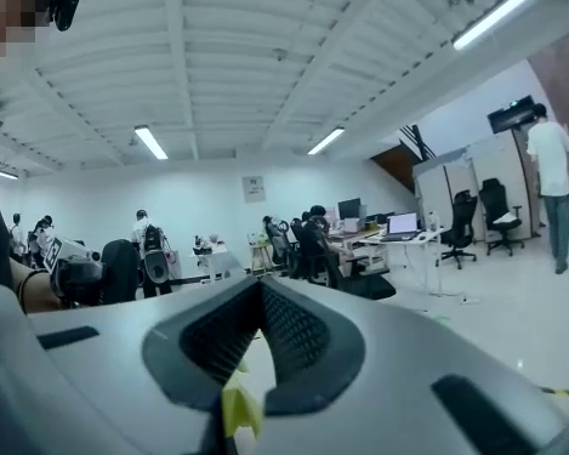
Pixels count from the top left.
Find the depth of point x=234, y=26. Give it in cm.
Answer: 98.3 centimeters.
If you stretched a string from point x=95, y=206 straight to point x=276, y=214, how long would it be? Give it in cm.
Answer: That's roughly 416.0 centimeters.
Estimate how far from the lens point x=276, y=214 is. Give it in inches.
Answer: Approximately 163.9 inches.
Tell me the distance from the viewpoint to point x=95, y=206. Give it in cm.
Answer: Depth: 279.8 centimeters.
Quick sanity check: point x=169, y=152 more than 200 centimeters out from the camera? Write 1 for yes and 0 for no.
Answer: 1
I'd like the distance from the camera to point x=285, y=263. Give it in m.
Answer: Point x=285, y=263 sits about 3.266 meters away.
